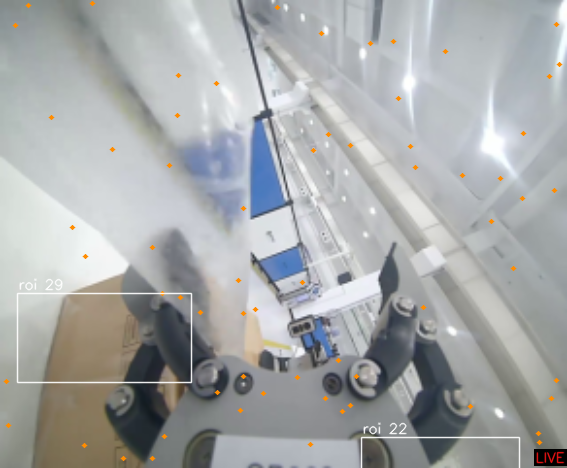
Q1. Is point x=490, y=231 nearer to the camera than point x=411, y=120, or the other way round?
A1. Point x=490, y=231

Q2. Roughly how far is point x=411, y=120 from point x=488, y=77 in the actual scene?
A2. Approximately 3.06m

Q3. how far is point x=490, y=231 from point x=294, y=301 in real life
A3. Approximately 6.94m

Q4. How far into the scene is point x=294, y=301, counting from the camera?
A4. Approximately 7.55m

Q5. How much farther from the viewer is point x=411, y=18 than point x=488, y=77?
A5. Approximately 0.97m

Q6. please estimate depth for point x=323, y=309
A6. Approximately 7.40m

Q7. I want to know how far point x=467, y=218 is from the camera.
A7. Approximately 7.21m

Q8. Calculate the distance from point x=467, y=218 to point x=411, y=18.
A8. Approximately 6.81m

